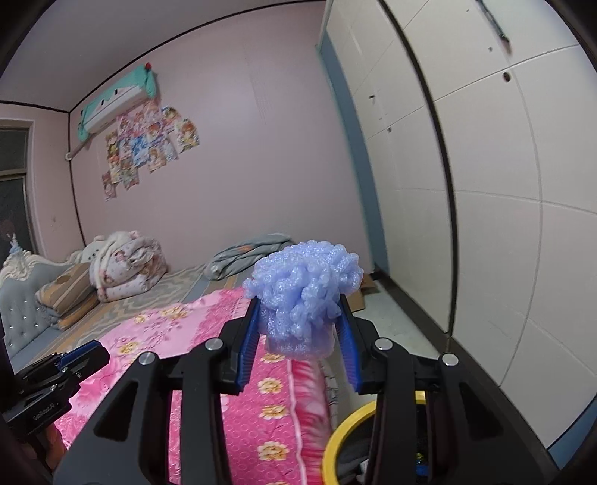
- The crumpled purple foam wrap @ <304, 294> and the yellow-rimmed trash bin @ <337, 436>: which one is nearer to the camera?
- the crumpled purple foam wrap
- Depth reading at the surface at <185, 128>?
- roughly 1.61m
- Find the distance between the surface at <274, 237> and the camera.
- roughly 1.67m
- Has the surface at <169, 189> got more than 2.5m of space between it and the camera? Return a boolean.
- false
- Determine whether the surface at <344, 221> or the surface at <490, 281> is closer to the camera.
- the surface at <490, 281>
- From the yellow-rimmed trash bin @ <337, 436>, how far is the crumpled purple foam wrap @ <304, 294>?
- roughly 0.36m
- Going by depth from the camera, is the surface at <164, 406> the nearer one relative to the surface at <205, 227>? Return a boolean.
- true
- Determine the distance from the surface at <490, 281> to the surface at <344, 221>.
- roughly 1.36m
